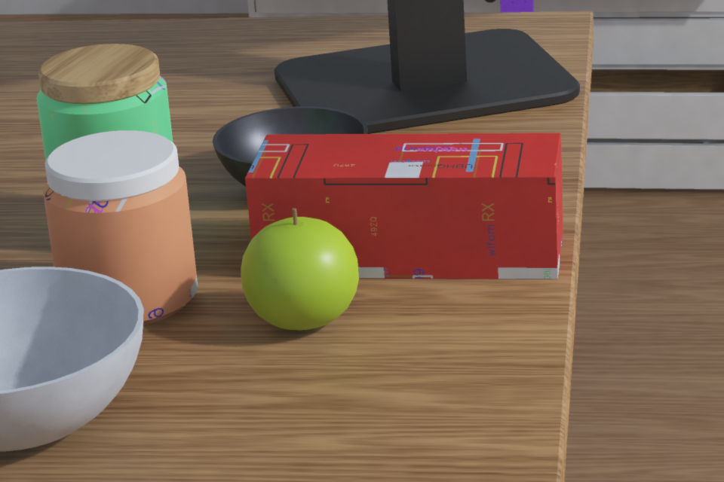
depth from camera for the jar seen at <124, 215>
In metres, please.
1.17 metres
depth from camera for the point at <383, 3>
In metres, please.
3.24 metres
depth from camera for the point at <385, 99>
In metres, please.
1.52 metres
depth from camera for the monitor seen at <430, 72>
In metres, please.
1.53 metres
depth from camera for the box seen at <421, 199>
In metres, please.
1.22 metres
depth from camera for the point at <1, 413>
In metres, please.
1.03 metres
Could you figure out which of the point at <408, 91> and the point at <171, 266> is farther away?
The point at <408, 91>
